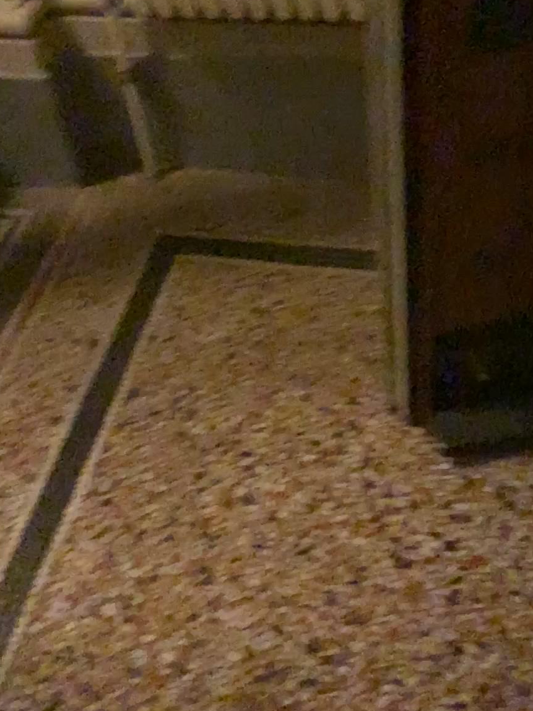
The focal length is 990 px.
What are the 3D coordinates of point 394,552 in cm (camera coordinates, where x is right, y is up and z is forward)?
(19, -30, 153)

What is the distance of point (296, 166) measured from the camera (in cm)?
210

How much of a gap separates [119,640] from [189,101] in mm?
1098

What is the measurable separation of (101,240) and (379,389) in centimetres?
71

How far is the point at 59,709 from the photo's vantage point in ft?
4.66

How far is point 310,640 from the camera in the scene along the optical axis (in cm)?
145

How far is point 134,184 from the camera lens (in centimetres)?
219

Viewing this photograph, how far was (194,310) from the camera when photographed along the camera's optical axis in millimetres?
1913

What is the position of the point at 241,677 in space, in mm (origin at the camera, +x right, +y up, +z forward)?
(-35, -444, 1426)

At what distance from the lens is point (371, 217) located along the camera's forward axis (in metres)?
1.91

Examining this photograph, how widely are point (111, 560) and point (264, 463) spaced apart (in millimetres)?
289

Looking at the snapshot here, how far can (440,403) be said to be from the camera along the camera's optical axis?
61.9 inches

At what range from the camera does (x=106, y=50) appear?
198 cm

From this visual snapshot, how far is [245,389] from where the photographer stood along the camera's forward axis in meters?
1.77

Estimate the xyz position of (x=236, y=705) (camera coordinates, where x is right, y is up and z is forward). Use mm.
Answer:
(-41, -473, 1400)
